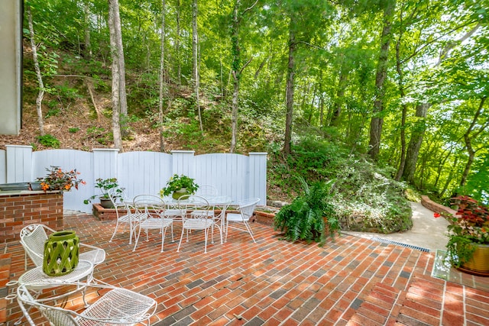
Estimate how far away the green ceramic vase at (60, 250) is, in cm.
163.0
